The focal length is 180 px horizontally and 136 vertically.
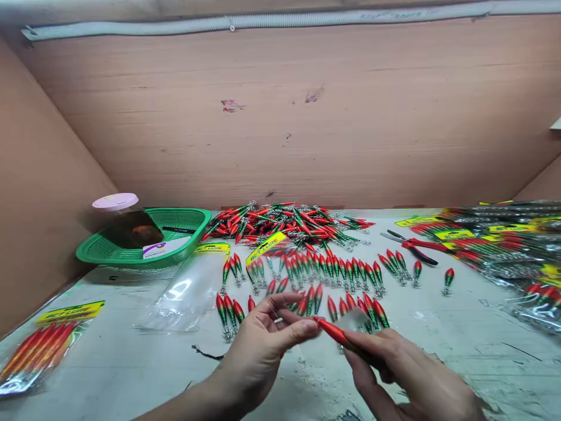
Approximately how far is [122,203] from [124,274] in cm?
23.2

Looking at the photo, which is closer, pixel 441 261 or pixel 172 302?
pixel 172 302

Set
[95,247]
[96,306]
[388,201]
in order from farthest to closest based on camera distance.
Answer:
1. [388,201]
2. [95,247]
3. [96,306]

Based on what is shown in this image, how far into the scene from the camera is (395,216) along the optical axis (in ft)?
2.070

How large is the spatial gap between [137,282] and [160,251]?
0.097 meters

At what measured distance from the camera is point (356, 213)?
0.621m

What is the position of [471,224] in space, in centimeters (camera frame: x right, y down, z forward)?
(53.0, 5.3, 53.9)

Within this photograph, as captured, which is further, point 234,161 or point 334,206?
point 334,206

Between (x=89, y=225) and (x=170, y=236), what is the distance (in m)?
0.193

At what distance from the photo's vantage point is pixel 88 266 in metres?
0.439

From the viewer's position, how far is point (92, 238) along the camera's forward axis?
447 mm

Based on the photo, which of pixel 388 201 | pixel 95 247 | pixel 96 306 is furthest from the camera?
pixel 388 201

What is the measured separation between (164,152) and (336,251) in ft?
1.846

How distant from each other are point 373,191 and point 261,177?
13.17 inches

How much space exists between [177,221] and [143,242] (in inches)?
4.92

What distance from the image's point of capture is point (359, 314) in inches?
13.12

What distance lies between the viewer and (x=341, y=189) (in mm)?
547

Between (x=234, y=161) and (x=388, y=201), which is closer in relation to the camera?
(x=234, y=161)

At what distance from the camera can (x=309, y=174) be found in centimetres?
51.2

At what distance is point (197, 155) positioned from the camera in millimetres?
462

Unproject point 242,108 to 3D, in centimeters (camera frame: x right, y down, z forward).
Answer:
(-8.2, -29.0, 39.0)

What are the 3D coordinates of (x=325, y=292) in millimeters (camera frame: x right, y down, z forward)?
(91, 219, 376)

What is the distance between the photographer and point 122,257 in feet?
1.572
